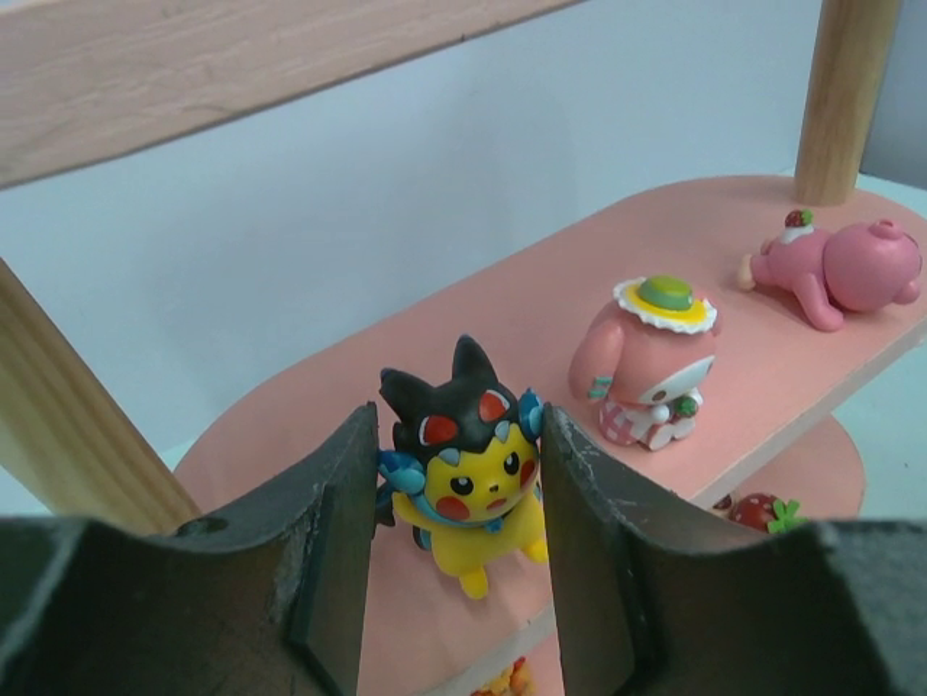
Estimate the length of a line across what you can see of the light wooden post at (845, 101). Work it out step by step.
Real size ≈ 3.2 cm
Edges: (809, 94), (874, 107)
Apparent size = sqrt((874 - 809)^2 + (107 - 94)^2) = 66 px
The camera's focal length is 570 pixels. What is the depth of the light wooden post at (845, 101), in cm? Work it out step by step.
Distance from the camera = focal length * real size / apparent size = 570 * 3.2 / 66 = 27.6 cm
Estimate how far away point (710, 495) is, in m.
0.192
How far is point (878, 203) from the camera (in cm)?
30.2
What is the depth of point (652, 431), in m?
0.197
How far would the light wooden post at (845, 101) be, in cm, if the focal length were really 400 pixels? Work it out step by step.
Distance from the camera = focal length * real size / apparent size = 400 * 3.2 / 66 = 19.4 cm
